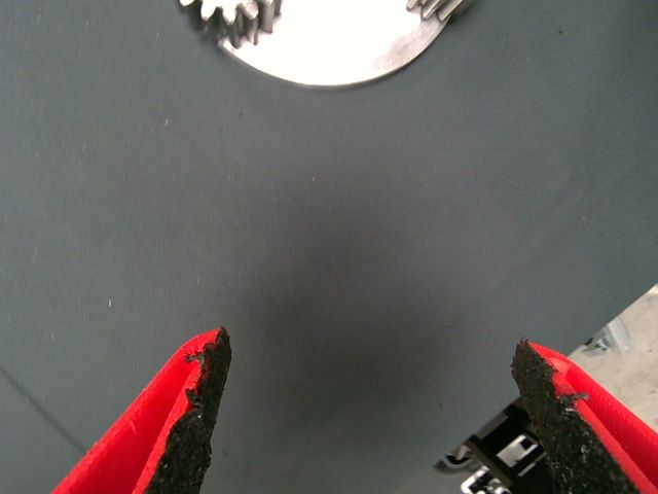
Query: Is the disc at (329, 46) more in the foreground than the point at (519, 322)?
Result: yes
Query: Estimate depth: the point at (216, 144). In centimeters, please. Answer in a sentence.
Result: From the viewpoint of this photo, the point at (216, 144) is 17.4 cm away.
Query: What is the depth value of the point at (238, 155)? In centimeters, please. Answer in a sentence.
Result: The distance from the camera to the point at (238, 155) is 17.6 cm.
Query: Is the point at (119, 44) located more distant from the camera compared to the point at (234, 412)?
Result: no
